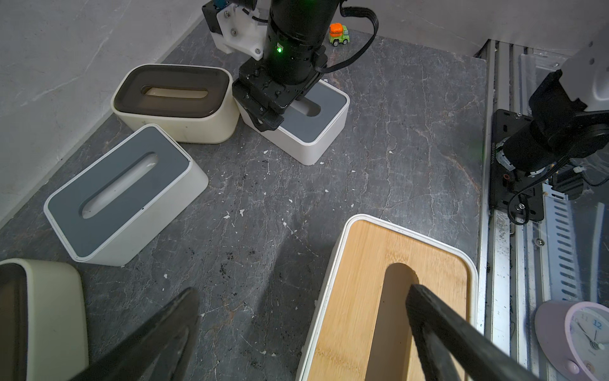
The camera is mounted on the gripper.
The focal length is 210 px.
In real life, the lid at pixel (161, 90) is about 0.185 m long.
